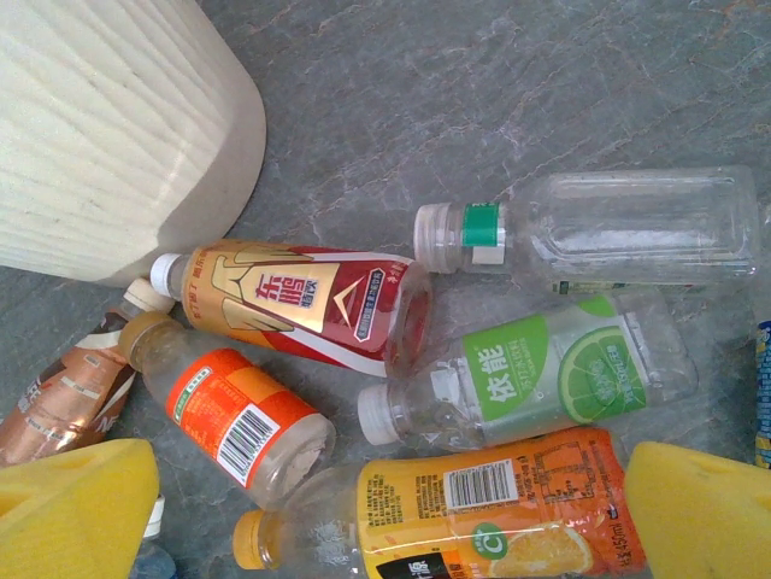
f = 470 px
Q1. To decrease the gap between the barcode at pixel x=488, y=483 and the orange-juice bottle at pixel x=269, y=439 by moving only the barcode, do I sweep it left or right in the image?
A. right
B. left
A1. B. left

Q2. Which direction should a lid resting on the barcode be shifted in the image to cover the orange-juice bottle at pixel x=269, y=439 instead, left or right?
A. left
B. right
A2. A. left

